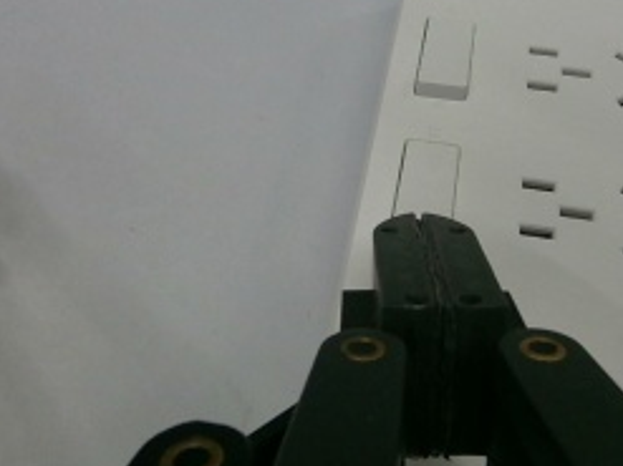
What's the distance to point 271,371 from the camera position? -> 0.138 m
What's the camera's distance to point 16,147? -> 0.179 m
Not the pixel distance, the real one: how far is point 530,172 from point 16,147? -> 0.153 m
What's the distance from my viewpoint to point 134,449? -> 0.134 m
